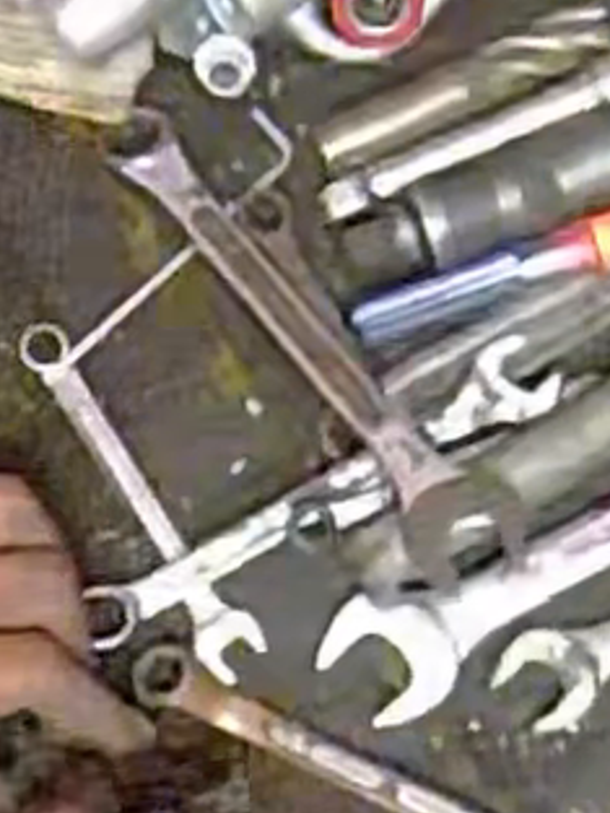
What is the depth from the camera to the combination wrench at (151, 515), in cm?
51.4
